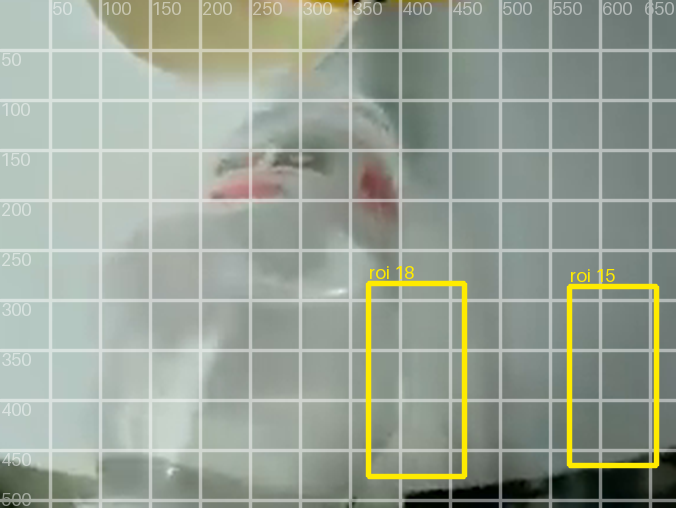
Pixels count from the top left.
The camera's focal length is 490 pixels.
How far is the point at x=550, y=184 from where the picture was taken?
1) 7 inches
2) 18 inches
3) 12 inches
1)
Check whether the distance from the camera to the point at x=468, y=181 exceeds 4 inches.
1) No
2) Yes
2)
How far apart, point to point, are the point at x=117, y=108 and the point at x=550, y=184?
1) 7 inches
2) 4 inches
1)
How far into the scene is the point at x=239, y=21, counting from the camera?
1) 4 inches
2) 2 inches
1)
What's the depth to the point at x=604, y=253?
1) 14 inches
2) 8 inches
2)
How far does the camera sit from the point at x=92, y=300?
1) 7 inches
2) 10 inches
2)
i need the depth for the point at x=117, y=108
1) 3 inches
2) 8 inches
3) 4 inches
2)
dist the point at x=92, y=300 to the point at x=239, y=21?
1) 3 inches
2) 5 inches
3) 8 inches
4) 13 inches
3)
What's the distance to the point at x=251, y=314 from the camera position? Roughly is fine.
3 inches
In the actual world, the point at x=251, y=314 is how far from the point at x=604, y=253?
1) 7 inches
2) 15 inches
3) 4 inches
1)
